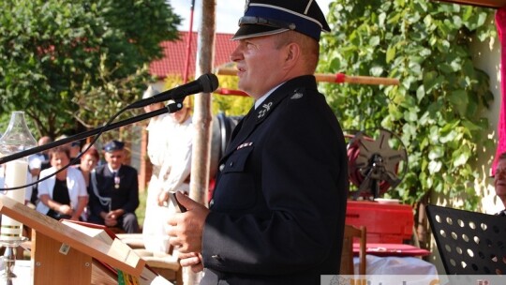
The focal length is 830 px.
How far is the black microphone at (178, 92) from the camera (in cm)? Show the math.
Opposite edges: (128, 105), (218, 86)
Physical span across the line of sight ≈ 26.0 cm
Span in the image = sqrt((218 - 128)^2 + (105 - 86)^2) = 92 px
Distance = focal length * physical span / span in the image = 830 * 26.0 / 92 = 234.6 cm
